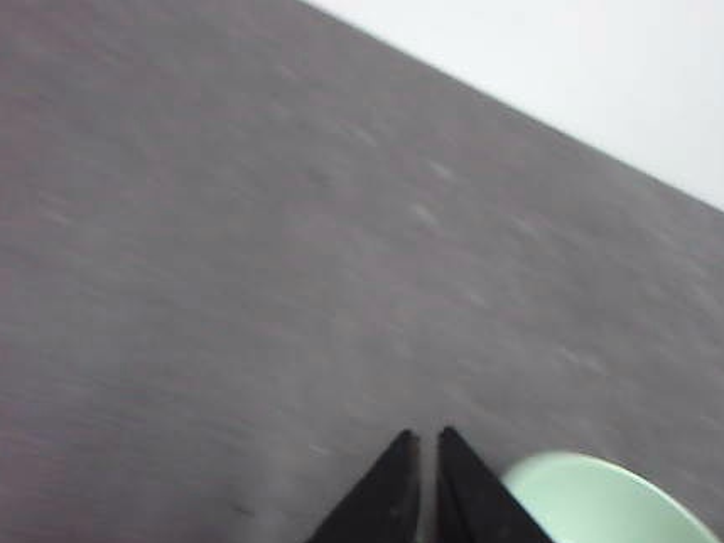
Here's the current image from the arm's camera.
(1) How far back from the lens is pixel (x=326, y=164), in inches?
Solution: ~19.8 inches
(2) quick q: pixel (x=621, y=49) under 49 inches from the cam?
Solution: Yes
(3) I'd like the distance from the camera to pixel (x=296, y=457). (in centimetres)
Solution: ~32.1 centimetres
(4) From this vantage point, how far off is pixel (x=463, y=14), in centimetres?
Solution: ~68.8 centimetres
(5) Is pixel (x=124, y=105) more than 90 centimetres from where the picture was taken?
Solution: No
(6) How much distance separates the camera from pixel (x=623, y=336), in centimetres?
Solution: ~51.7 centimetres
